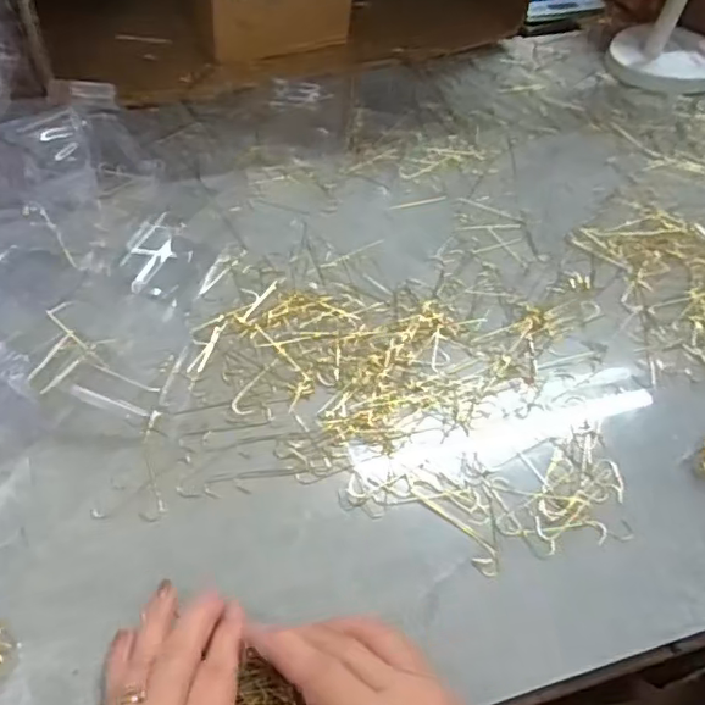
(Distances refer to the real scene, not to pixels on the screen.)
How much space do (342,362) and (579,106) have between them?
0.42 meters

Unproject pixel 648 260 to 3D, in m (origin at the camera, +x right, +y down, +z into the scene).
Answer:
(0.241, -0.076, 0.607)

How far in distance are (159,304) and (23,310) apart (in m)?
0.09

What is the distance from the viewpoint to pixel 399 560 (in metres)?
0.41

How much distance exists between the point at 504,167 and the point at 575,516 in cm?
35.4

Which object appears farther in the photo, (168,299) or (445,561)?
(168,299)

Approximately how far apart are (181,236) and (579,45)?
1.853ft

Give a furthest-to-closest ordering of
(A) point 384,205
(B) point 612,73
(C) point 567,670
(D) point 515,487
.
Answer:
(B) point 612,73 → (A) point 384,205 → (D) point 515,487 → (C) point 567,670

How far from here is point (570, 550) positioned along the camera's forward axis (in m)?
0.42

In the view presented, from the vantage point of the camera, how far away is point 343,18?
74.4cm

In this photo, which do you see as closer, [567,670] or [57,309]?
[567,670]

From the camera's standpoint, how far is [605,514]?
1.451 feet

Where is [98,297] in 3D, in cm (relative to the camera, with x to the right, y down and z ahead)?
(-18.6, -4.0, 49.7)

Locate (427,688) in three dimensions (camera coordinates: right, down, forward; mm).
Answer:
(32, 149, 318)

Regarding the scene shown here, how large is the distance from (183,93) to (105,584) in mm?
482

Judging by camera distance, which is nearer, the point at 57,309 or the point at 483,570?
the point at 483,570

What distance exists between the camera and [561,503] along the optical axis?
0.44 meters

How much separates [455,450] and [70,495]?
0.24 metres

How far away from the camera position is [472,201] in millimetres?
625

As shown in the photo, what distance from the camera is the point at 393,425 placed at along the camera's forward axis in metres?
0.46

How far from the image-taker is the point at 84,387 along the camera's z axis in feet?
1.47

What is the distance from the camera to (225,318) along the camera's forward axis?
19.75 inches

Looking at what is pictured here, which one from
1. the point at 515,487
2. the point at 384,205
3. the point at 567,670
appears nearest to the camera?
the point at 567,670
